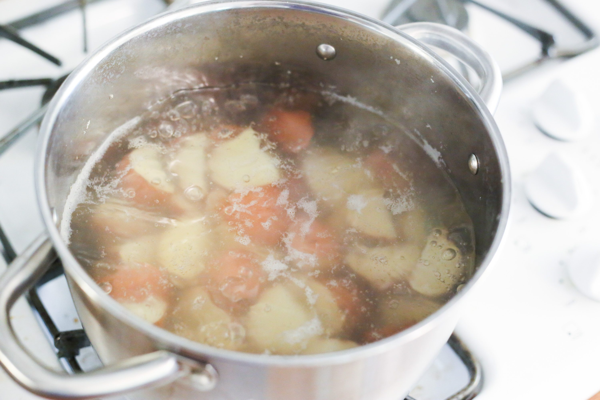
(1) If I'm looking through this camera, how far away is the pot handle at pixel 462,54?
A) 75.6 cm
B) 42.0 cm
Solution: B
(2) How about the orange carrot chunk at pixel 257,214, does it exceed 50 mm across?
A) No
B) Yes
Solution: A
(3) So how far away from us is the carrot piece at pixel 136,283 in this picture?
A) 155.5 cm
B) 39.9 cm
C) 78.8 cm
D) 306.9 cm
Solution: B
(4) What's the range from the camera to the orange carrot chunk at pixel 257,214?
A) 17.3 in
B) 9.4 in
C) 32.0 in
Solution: A
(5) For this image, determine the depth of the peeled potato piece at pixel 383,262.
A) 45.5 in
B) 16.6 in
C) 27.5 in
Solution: B
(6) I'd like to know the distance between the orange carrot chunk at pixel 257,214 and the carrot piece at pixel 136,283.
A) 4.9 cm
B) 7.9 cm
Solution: B
